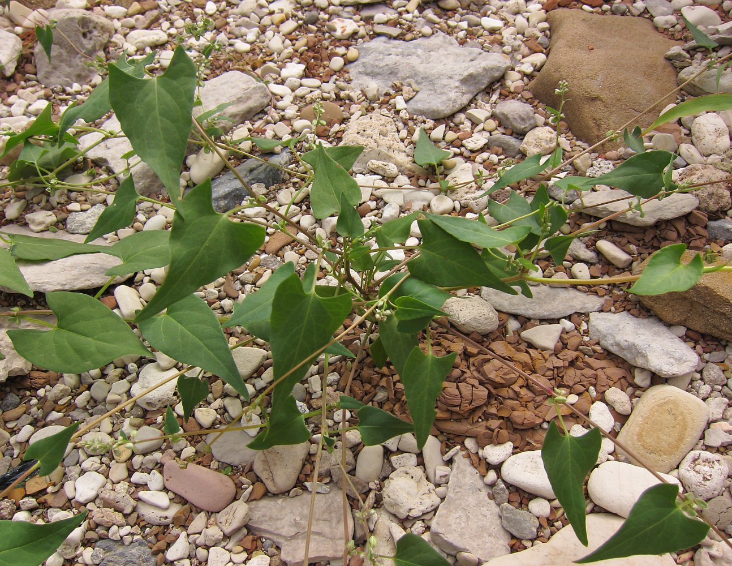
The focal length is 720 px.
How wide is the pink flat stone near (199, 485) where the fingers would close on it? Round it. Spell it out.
Two centimetres

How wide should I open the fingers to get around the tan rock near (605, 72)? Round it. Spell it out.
Eight centimetres

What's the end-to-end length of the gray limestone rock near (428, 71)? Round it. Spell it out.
Ten centimetres

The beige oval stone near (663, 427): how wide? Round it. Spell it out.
Four centimetres

